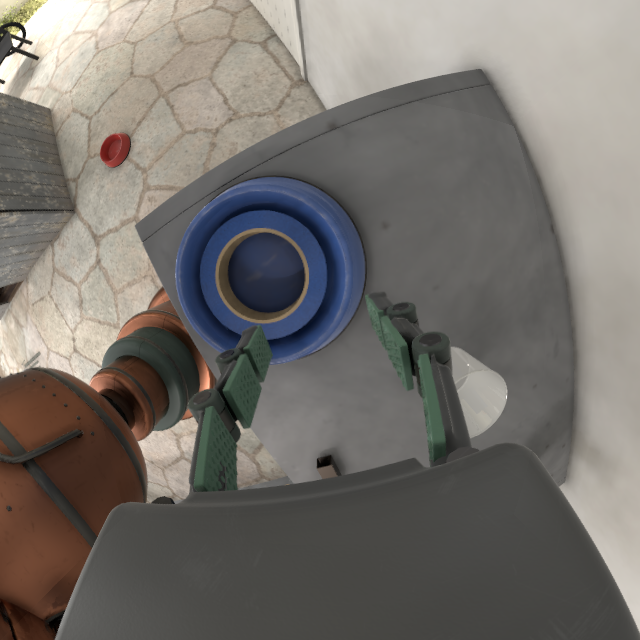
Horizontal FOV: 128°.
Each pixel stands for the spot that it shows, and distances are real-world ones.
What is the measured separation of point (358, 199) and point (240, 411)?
0.222 m

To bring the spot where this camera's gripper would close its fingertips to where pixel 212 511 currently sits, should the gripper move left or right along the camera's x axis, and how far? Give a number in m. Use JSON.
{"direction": "left", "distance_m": 0.018}

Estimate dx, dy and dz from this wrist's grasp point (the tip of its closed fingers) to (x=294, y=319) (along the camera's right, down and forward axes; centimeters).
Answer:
(-2.0, -1.2, 7.6)

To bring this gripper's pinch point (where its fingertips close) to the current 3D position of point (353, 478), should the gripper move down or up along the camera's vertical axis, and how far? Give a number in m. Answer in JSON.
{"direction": "down", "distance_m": 0.019}

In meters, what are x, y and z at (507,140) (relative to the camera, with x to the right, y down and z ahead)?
(0.214, -0.205, 0.233)

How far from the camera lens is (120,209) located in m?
1.090

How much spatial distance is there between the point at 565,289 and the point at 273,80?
1.314 metres

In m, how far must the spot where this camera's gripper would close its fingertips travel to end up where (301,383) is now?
0.156

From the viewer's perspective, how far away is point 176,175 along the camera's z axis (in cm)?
105.6

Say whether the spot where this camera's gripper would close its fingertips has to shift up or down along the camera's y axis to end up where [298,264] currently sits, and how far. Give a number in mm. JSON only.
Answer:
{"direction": "up", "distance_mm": 64}

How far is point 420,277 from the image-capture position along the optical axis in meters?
0.280

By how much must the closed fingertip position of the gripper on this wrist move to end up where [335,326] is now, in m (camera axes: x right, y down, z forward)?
(0.014, -0.006, 0.067)

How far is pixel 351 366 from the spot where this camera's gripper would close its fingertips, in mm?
146

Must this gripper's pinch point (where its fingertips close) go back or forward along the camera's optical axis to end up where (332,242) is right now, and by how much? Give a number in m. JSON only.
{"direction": "forward", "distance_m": 0.060}

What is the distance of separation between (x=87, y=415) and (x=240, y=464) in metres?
1.321

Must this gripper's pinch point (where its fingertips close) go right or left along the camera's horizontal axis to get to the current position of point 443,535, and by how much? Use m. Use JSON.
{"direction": "right", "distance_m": 0.018}

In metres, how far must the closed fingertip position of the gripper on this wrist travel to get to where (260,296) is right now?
0.128

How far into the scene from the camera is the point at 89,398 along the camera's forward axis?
364 millimetres

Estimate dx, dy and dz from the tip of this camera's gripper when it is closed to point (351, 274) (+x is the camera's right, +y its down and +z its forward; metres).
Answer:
(0.027, -0.048, 0.056)

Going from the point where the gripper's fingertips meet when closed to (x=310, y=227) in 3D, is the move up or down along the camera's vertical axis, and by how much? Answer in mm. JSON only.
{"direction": "up", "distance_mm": 95}
